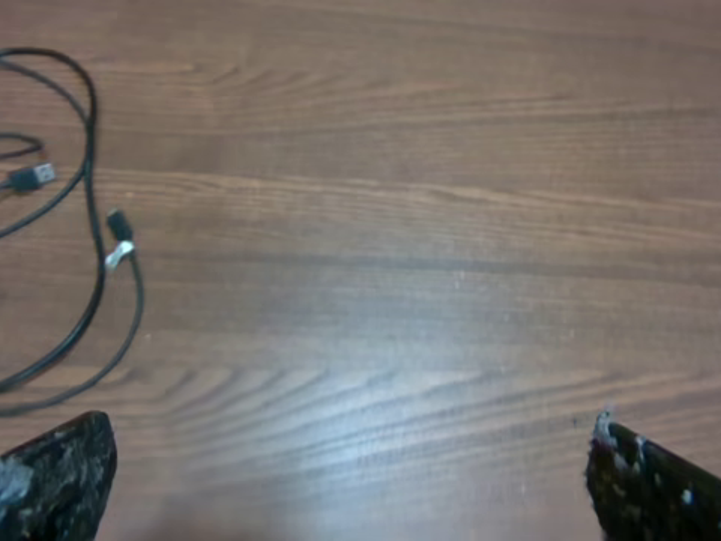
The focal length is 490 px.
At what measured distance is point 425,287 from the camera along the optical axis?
0.386 m

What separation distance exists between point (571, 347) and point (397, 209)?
0.178 m

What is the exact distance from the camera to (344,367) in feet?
1.153

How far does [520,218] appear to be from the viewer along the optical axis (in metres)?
0.426

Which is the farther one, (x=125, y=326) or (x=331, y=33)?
(x=331, y=33)

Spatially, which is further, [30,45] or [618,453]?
[30,45]

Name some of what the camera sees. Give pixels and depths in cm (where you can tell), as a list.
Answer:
- cables (90,166)
- plug (33,178): 36.9 cm

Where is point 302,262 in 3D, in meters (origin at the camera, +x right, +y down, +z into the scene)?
(-0.045, -0.006, 0.381)

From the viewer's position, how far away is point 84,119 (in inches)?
16.00

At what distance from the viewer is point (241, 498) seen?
12.14 inches

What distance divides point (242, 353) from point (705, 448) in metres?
0.351

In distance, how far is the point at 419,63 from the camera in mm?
488

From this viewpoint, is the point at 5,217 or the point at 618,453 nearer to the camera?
the point at 618,453

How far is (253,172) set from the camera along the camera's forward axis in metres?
0.408

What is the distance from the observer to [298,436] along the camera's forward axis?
32.8 cm

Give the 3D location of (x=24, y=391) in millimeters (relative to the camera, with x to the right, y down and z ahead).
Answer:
(-220, 79, 316)

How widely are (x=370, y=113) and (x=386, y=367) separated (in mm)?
236

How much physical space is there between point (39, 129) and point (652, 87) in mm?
597
